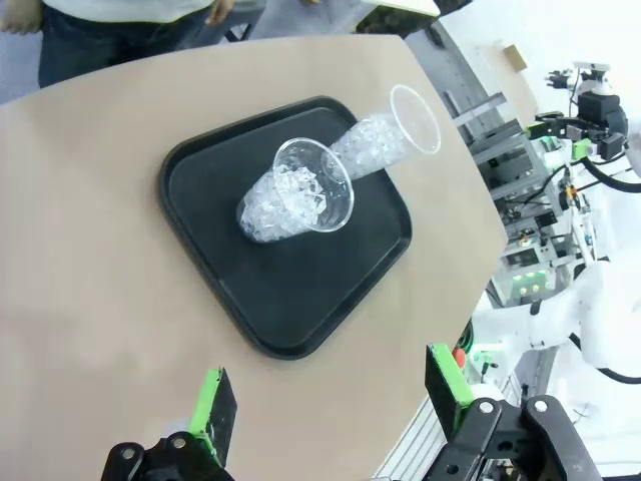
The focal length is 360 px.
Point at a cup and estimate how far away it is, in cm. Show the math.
Position in the image: (303, 194)
Opposite edges: (243, 196), (349, 179)
Apparent span = √((349 − 243)² + (196 − 179)²) = 107 px
Physical span ≈ 11.0 cm
Distance from the camera = focal length × physical span ÷ apparent span = 360 × 11.0 ÷ 107 = 37.0 cm
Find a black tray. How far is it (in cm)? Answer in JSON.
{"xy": [287, 291], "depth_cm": 41.0}
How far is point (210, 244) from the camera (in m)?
0.361
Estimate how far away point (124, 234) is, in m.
0.304
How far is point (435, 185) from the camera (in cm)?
67.6
